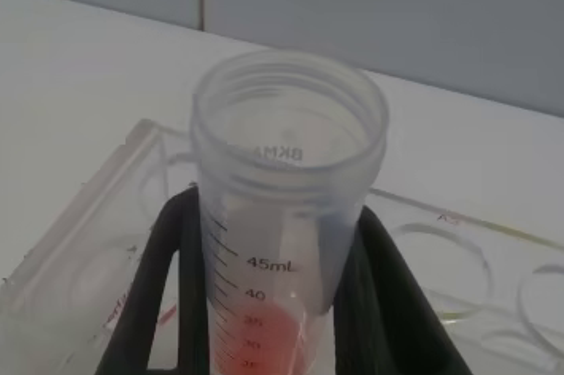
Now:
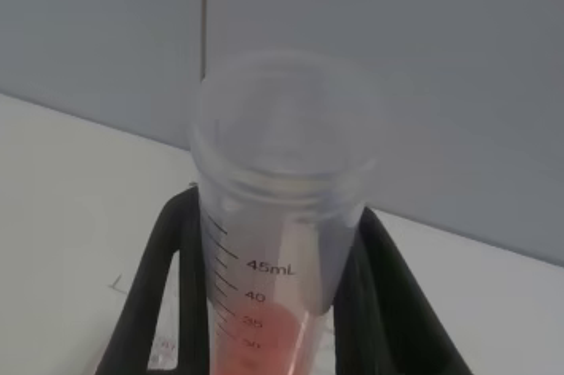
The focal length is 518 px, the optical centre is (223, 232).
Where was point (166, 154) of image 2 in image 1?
[145, 33]
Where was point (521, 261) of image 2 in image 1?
out of view
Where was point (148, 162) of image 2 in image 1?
[123, 42]
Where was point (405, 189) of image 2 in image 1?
[458, 54]
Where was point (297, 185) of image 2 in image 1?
moved
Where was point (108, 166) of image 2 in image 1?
[72, 48]
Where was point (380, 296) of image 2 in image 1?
on the gripper
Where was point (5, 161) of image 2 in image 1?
out of view
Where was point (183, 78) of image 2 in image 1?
out of view
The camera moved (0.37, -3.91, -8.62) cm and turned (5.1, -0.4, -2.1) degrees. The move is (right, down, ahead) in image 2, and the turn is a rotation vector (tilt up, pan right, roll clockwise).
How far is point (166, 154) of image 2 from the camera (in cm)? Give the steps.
Match in image 1: (145, 33)
Lens distortion: small
Without the rotation = (145, 33) rotated by (-5.1, 0.4, 2.1) degrees = (157, 82)
Shift in y = 82 − 154 = -72 px
Pixels from centre = 82 − 232 = -150 px
Depth = (focal length × move down − pixels from centre × move ahead) / shift = (518 × (-3.91) − (-150) × (-8.62)) / (-72) = (-2025.38 − 1293) / (-72) = -3318.38 / (-72) = 46.1 cm
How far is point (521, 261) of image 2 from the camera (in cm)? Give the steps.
Match in image 1: out of view, so can't triangulate
Depth by eye ≈ 37.2 cm
